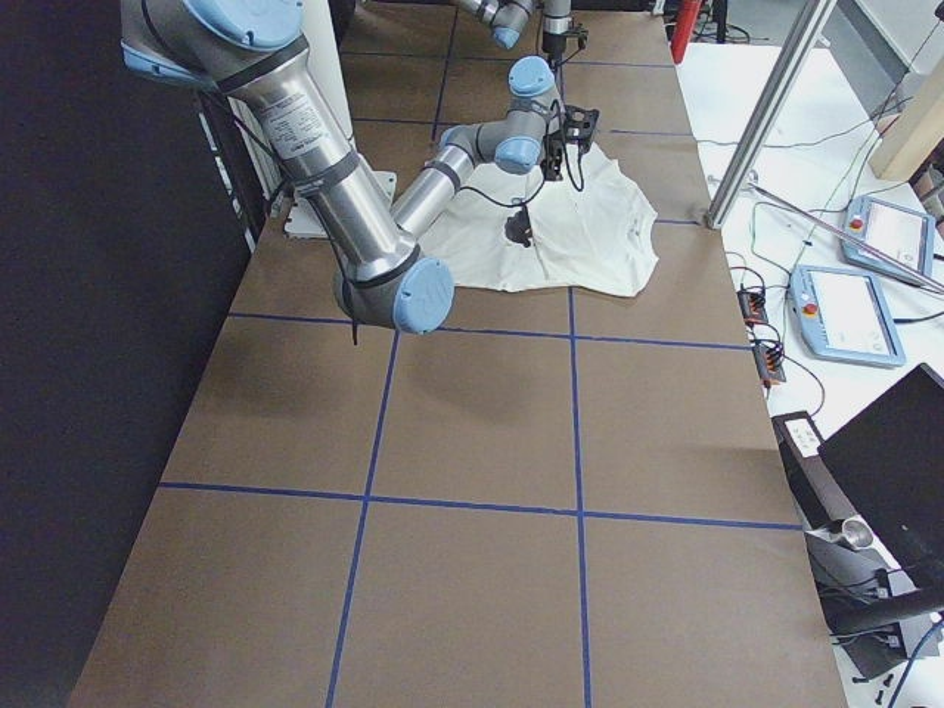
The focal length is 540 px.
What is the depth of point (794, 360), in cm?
132.1
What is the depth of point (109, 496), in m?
0.962
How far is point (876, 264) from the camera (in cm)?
145.8
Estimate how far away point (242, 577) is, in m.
0.941
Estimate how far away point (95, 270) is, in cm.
87.1
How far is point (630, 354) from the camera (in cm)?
121.5
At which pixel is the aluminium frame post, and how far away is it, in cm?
(803, 46), 104.3 cm
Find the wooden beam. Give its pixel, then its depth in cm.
(916, 130), 158.4 cm
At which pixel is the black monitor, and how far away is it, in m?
(887, 460), 0.875 m
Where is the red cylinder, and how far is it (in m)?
(680, 39), 2.034 m
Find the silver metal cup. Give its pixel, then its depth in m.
(853, 533), 1.066 m
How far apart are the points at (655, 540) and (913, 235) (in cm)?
130.7
